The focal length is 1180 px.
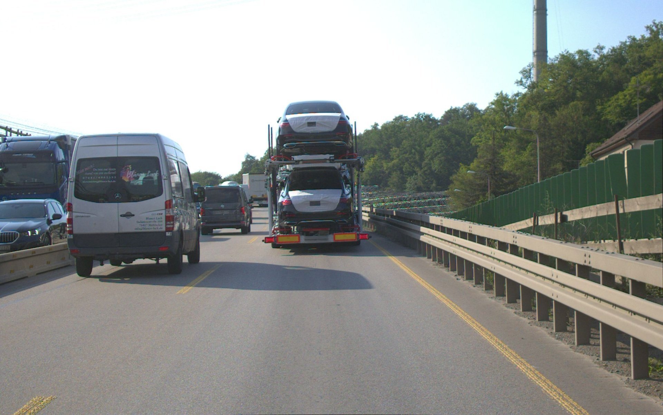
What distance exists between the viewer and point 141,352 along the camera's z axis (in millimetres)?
11222

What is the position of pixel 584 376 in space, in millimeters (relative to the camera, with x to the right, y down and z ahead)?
(2089, 1403, 9692)

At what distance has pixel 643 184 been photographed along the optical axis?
15.7 meters

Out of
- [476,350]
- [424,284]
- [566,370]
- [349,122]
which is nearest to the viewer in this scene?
[566,370]

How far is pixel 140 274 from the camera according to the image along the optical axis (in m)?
22.4

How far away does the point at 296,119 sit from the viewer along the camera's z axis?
28144mm

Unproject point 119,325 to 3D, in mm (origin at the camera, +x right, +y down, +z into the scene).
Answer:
(-2395, 1391, 13534)

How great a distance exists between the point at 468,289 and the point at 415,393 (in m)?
8.88

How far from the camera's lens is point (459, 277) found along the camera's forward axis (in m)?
20.0

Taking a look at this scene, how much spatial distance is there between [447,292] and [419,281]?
205 centimetres

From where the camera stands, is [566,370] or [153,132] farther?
[153,132]

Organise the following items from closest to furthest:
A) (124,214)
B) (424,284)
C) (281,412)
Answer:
(281,412) < (424,284) < (124,214)

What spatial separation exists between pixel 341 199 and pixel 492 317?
14.2m

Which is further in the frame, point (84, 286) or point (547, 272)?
point (84, 286)

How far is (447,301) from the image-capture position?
1588 cm

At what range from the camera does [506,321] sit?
13.5 m

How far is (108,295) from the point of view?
17.7 m

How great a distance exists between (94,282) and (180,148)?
10.5 feet

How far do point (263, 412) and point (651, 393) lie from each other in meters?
2.96

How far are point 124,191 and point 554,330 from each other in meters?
10.1

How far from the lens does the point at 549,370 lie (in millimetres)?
9980

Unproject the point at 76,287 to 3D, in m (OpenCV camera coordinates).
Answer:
(-4.11, 1.36, 19.23)

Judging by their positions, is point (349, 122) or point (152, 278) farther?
point (349, 122)
